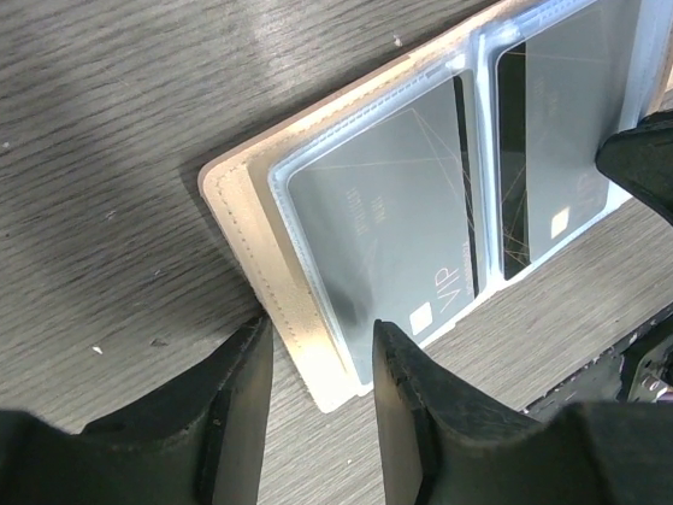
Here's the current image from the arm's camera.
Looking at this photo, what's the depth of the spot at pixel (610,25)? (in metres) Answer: 0.150 m
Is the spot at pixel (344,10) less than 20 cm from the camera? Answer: Yes
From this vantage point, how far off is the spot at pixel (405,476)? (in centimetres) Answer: 8.4 cm
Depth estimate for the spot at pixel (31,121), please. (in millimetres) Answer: 95 mm
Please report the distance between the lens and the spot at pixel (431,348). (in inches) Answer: 7.9 in
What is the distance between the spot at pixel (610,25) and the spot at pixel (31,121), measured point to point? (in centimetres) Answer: 15.1 cm
